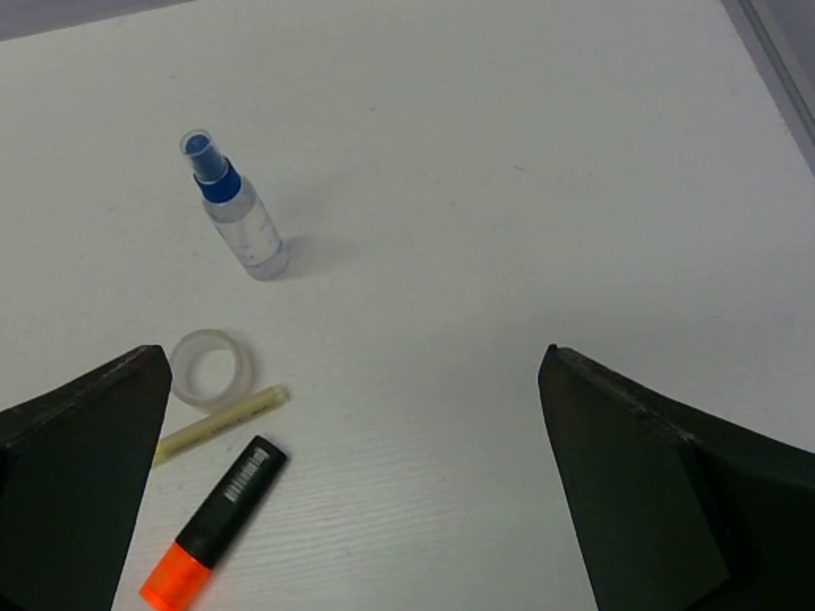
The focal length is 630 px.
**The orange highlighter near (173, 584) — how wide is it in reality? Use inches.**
1.0

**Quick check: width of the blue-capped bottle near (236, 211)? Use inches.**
1.1

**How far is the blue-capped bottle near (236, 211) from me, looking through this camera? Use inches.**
13.9

